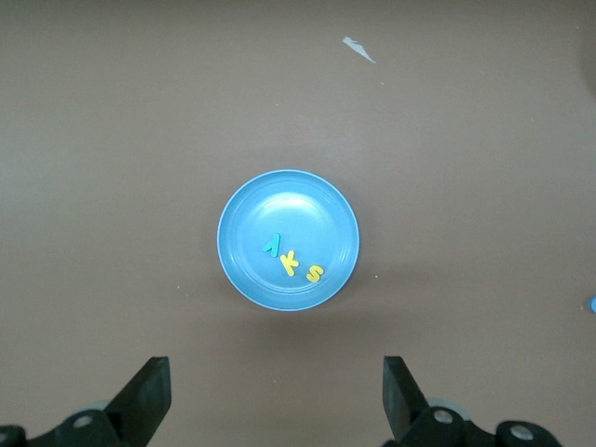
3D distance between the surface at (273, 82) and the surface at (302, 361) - 40.8 centimetres
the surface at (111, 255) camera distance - 53.9 centimetres
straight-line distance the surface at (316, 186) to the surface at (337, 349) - 24.1 centimetres
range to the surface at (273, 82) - 50.9 centimetres
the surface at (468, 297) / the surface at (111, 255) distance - 53.0 centimetres
